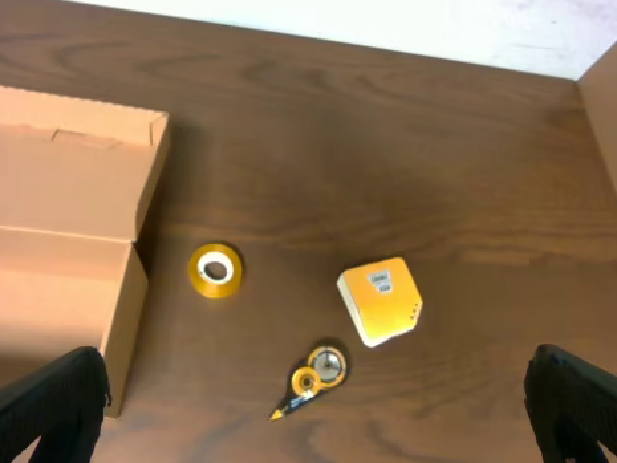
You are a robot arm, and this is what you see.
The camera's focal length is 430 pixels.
axial distance tip to the tape roll at (215, 285) - 12.0 in
side shift to align with the tape roll at (215, 285) - left by 4.0 in
